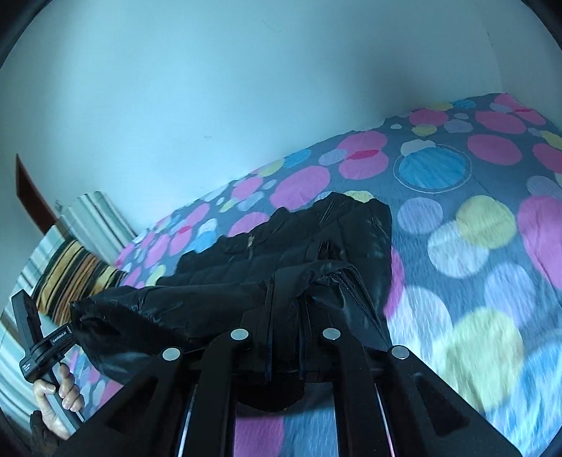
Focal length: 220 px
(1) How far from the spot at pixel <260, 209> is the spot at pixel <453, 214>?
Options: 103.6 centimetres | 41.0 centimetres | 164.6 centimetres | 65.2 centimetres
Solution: 41.0 centimetres
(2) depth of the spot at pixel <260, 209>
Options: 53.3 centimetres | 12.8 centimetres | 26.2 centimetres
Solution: 53.3 centimetres
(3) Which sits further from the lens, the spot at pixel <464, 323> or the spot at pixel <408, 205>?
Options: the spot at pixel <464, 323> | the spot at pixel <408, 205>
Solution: the spot at pixel <408, 205>
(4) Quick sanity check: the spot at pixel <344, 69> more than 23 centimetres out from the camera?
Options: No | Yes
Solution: Yes
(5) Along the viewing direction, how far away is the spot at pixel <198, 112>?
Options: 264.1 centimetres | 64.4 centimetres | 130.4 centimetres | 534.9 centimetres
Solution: 64.4 centimetres
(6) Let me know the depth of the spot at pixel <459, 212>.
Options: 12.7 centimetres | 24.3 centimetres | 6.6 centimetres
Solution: 24.3 centimetres
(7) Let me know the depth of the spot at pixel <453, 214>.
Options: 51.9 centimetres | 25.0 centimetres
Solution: 25.0 centimetres
